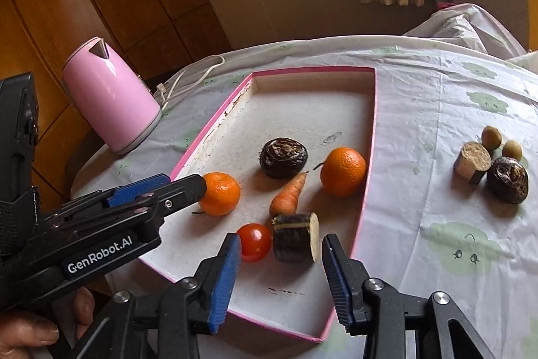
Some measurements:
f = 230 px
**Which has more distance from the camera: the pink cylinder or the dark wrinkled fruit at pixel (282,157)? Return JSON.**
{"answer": "pink cylinder"}

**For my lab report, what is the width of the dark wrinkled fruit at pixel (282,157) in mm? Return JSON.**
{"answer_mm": 43}

